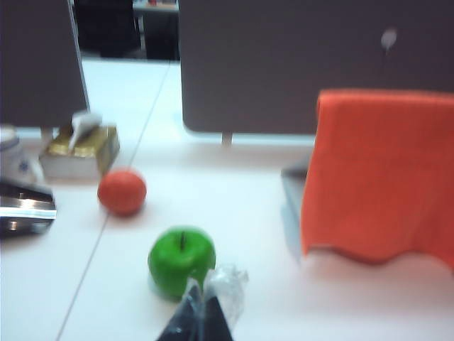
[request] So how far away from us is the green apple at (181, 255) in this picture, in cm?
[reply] about 36.2cm
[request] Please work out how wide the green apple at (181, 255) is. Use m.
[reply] about 0.076m
